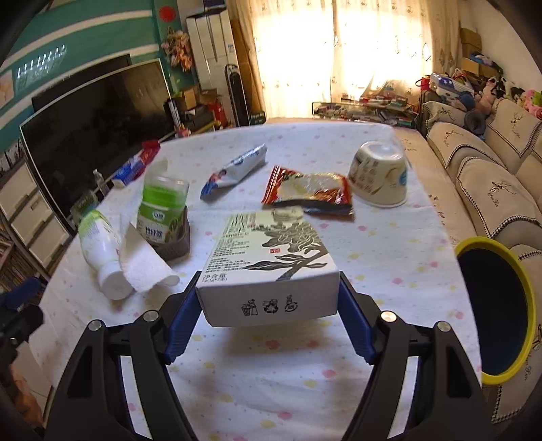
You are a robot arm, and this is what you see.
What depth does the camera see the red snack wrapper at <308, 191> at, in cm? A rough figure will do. 24
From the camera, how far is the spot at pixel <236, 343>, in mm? 139
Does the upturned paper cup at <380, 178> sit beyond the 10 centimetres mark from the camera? Yep.
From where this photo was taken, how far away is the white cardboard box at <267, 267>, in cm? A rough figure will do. 10
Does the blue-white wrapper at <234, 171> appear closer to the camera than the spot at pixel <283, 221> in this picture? Nope.
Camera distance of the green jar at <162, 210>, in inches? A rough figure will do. 7
